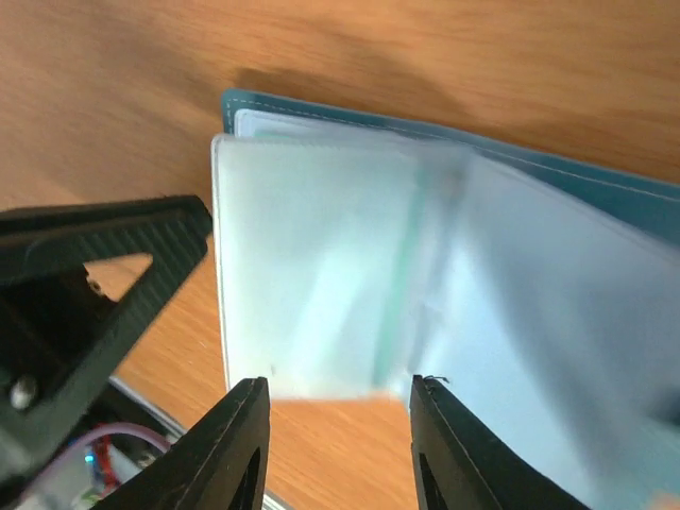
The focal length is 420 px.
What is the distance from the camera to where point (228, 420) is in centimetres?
7.2

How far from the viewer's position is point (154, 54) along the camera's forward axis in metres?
0.16

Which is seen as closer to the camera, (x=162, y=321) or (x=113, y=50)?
(x=113, y=50)

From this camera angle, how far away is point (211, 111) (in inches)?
6.20

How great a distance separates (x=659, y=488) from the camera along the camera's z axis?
11.2cm

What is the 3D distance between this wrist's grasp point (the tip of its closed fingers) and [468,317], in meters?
0.06

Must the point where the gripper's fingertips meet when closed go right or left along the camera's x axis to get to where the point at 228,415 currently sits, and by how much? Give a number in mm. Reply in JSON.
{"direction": "left", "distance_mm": 20}

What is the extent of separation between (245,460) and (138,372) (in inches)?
9.91

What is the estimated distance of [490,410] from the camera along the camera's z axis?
13.9cm

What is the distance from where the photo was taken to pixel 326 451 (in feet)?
0.70

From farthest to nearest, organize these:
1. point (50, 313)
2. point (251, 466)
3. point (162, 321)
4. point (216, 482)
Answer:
point (162, 321) → point (50, 313) → point (251, 466) → point (216, 482)

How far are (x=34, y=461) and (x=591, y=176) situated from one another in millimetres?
167

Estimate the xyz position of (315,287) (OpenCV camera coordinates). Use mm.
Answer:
(-7, 11, 136)

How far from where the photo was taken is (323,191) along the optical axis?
120 mm

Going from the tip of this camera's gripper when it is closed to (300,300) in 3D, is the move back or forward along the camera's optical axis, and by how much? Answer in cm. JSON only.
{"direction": "forward", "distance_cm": 4.3}

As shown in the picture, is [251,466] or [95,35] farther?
[95,35]

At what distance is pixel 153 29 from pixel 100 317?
0.11 m

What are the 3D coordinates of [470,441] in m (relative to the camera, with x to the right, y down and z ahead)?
(0.020, 0.029, 0.064)

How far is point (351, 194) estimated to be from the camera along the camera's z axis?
121 mm

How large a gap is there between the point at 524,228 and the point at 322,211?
5.6 centimetres

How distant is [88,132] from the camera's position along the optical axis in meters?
0.20

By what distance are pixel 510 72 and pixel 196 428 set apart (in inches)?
4.12

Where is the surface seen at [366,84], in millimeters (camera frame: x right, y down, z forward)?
(9, -49, 123)

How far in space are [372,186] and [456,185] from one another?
2.4 centimetres

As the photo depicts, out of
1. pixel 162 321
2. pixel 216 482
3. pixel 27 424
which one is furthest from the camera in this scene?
pixel 162 321

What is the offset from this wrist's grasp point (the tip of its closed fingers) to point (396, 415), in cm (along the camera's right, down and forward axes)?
(2.4, 3.5, 7.9)

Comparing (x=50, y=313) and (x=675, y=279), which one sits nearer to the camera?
(x=675, y=279)
